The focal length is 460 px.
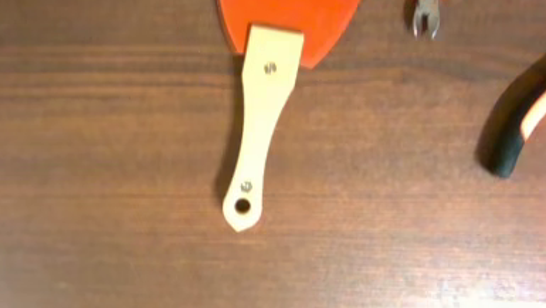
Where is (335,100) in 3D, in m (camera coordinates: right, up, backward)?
(0.040, 0.035, -0.311)

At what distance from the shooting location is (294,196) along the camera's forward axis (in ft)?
1.018

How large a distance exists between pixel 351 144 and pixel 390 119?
3.0 cm

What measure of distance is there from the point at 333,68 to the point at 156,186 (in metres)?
0.142

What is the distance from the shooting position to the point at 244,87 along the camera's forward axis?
29.3 cm

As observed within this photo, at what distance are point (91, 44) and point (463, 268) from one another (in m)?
0.290

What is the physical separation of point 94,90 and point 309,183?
6.34 inches

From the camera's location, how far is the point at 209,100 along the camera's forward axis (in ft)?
1.016

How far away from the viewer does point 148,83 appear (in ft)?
1.014

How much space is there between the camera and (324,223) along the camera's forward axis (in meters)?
0.311

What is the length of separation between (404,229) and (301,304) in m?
0.084

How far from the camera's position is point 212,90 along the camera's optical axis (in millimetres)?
310

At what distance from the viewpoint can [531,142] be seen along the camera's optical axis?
1.025 ft

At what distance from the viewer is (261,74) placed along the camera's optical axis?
0.293 m

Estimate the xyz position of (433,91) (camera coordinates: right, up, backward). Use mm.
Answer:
(102, 40, -312)

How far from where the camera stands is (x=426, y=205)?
0.312 metres

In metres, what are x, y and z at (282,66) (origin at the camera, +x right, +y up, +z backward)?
(0.005, 0.055, -0.293)
